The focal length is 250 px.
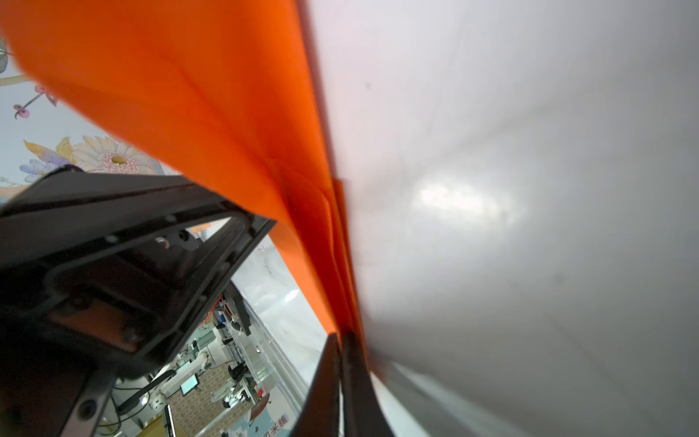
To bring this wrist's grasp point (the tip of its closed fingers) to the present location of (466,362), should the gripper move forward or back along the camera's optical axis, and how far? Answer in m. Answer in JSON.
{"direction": "back", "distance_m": 0.040}

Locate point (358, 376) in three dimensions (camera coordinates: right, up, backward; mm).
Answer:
(5, -46, -70)

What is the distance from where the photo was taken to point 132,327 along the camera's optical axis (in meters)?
0.086

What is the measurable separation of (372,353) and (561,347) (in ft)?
0.199

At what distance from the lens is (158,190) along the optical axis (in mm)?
79

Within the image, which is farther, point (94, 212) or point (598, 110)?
point (94, 212)

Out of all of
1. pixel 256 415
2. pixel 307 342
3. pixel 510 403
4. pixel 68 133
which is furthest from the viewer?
pixel 68 133

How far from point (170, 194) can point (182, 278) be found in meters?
0.043

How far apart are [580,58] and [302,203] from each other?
0.059 m

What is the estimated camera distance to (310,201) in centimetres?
6.8

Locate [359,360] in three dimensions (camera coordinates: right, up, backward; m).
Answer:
(0.006, -0.045, -0.076)

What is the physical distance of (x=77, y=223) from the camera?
0.222 feet

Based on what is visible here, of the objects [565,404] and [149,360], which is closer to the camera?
[565,404]

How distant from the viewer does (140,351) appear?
8.6 centimetres

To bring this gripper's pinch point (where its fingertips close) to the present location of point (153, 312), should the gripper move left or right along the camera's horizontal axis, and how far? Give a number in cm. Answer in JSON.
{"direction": "left", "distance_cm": 6.8}

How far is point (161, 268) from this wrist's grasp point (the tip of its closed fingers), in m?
0.076

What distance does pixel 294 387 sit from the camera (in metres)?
0.236

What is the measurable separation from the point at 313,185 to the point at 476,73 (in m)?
0.043

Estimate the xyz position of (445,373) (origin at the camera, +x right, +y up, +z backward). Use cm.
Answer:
(2.6, -3.9, -6.1)

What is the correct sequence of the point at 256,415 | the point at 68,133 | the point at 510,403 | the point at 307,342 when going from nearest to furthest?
the point at 510,403, the point at 307,342, the point at 256,415, the point at 68,133

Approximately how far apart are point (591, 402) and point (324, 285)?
0.062 metres

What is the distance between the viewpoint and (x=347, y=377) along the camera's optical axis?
0.231 ft

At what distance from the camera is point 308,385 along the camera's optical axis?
0.187 m

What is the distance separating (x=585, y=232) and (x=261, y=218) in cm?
8.2

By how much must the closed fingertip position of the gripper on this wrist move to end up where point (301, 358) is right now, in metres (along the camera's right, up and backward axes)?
(-0.026, -0.048, -0.076)

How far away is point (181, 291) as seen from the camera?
9.8cm

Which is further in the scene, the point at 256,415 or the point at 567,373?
the point at 256,415
